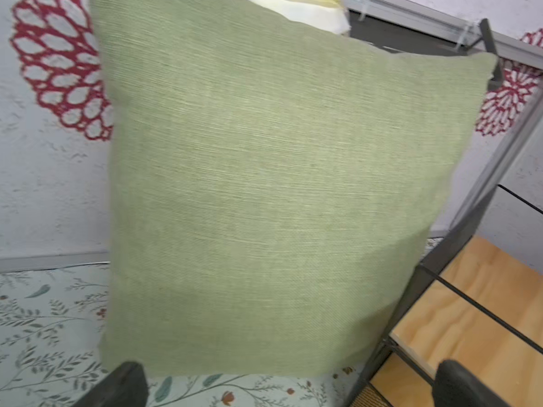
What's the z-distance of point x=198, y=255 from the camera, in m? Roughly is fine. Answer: About 0.27 m.
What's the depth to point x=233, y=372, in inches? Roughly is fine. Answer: The camera is 14 in from point x=233, y=372.
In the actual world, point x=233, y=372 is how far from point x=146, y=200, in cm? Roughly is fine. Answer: I'd say 21 cm.
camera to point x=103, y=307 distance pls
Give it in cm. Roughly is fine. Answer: Its depth is about 44 cm.
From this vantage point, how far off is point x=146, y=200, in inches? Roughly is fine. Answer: Point x=146, y=200 sits about 10 in away.
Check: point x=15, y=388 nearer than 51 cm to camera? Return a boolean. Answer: true
